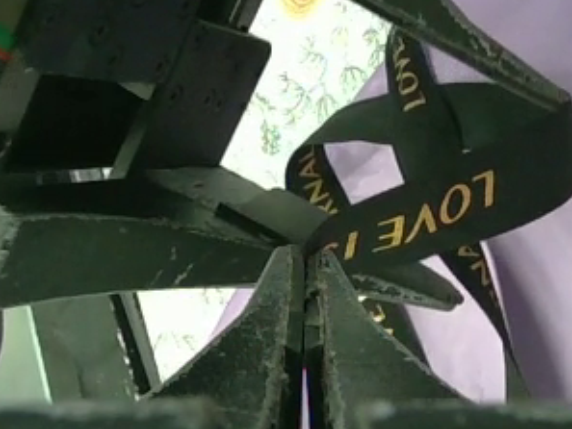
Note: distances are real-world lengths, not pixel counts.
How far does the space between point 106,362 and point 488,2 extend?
0.386 metres

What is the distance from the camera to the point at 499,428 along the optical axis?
0.033m

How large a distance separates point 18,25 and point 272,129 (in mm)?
293

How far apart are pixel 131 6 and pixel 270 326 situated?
0.253ft

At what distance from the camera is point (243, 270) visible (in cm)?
17.5

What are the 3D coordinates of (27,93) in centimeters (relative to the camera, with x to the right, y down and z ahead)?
(-4.9, -2.3, 14.5)

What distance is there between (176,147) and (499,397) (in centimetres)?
16.6

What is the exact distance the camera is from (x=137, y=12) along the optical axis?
15.0 centimetres

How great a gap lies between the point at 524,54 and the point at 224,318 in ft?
0.832

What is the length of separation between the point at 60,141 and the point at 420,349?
0.605 feet

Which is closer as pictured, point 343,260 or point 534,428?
point 534,428

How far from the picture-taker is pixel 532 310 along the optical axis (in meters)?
0.272

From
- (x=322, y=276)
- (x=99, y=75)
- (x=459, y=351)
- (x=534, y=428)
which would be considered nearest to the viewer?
(x=534, y=428)

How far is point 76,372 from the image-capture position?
577mm

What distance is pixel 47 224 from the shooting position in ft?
0.457

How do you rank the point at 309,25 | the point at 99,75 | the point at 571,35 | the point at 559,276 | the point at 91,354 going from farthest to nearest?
the point at 91,354
the point at 309,25
the point at 559,276
the point at 571,35
the point at 99,75

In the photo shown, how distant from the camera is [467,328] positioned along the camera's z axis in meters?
0.295

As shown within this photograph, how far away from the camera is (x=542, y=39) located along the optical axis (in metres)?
0.249

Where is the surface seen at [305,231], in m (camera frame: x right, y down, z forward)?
(0.005, 0.004, 0.185)

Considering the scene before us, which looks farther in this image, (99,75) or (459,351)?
(459,351)

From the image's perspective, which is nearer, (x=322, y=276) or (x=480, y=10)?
(x=322, y=276)

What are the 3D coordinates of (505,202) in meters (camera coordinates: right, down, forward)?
(0.051, -0.003, 0.173)

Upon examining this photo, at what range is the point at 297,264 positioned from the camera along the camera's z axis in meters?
0.135
